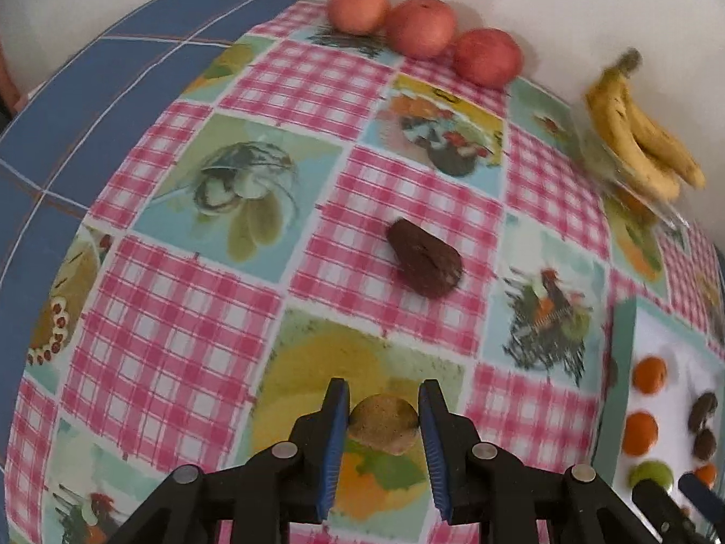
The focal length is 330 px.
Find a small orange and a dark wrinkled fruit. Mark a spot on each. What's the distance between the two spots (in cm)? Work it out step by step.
Small orange: pixel (641, 428), depth ≈ 18.1 cm
Dark wrinkled fruit: pixel (432, 270), depth ≈ 18.0 cm
Difference across the image ≈ 20.8 cm
Depth difference = 18.1 - 18.0 = 0.1 cm
Distance = sqrt(difference across the image^2 + depth difference^2) = sqrt(20.8^2 + 0.1^2) = 20.8 cm
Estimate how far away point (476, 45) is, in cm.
25.2
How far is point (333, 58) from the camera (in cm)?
25.3
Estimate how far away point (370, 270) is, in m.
0.20
